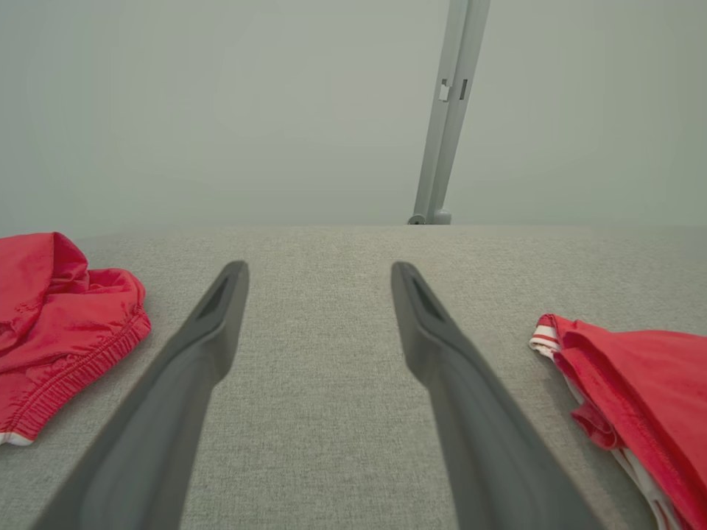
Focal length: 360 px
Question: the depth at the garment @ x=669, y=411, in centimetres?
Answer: 20.8 cm from the camera.

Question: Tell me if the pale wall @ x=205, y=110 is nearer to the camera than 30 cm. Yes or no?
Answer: No

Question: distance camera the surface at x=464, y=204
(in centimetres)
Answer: 79.9 cm from the camera.

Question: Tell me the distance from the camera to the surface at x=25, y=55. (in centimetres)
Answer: Its depth is about 50.3 cm.

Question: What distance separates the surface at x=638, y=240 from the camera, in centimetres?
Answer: It's roughly 47.6 cm from the lens.

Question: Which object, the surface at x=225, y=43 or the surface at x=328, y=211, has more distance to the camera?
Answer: The surface at x=328, y=211 is further.

